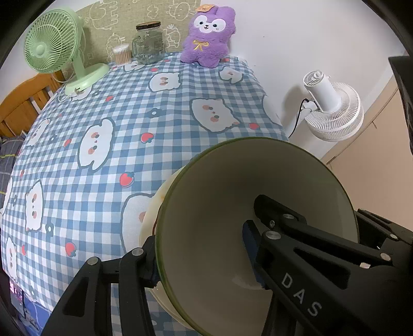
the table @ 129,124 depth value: 10 in
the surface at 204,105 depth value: 12 in
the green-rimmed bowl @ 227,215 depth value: 5 in
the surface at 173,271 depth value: 3 in
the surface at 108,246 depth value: 6 in
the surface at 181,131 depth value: 10 in
